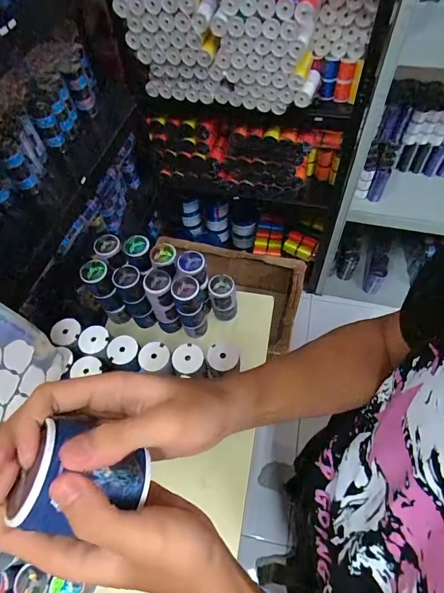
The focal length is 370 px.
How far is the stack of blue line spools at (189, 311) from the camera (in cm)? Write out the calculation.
Endpoints: (182, 276), (199, 337)
Real size ≈ 13.7 cm
Apparent size = √((199 − 182)² + (337 − 276)²) = 63 px
Distance = focal length × real size ÷ apparent size = 370 × 13.7 ÷ 63 = 80.5 cm
